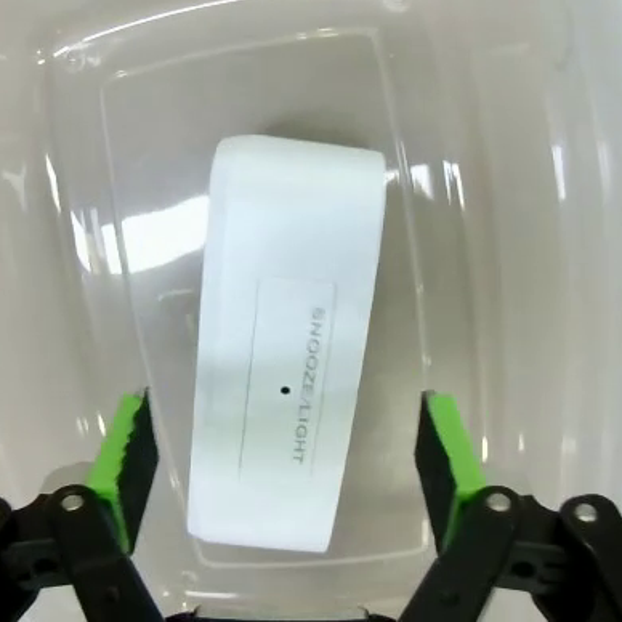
Q: teleop here, will the bare white clock at (x=289, y=366) fit between the pads at 10 cm open? Reply YES or NO.
A: YES
Q: Estimate the real-world distance between the mid-table wrapped clock at (x=287, y=334) and the bare white clock at (x=289, y=366). (Unit: cm) A rough figure will do.
A: 1
